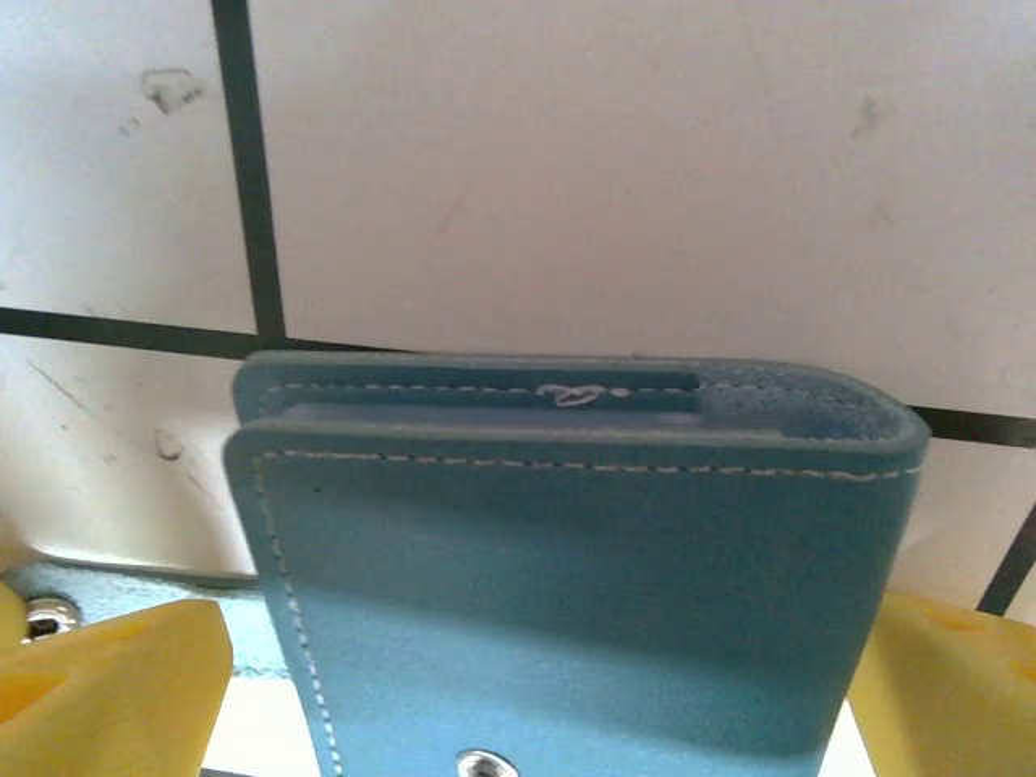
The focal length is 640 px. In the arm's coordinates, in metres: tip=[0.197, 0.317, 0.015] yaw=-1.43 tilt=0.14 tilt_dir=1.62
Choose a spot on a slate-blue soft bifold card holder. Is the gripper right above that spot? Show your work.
Slate-blue soft bifold card holder: at (541, 567)
Going straight down, the gripper lands at: (531, 631)
Gap right in the picture ~ 0.003 m
Gap up in the picture ~ 0.023 m
Picture right, in the arm's axes = (cos(yaw), sin(yaw)) = (cos(-1.43), sin(-1.43)) = (0.140, -0.990)
Picture up, in the arm's axes = (-sin(yaw), cos(yaw)) = (0.990, 0.140)
Move = gap right * picture right + gap up * picture up = 0.003 * (0.140, -0.990) + 0.023 * (0.990, 0.140) = (0.023, 0.000) m
New position = tip + move = (0.197, 0.317) + (0.023, 0.000) = (0.220, 0.317) m
Length of the move = sqrt(0.023**2 + 0.000**2) = 0.023 m
Lined up (within 0.02 m)? 0.023 >= 0.02, so no
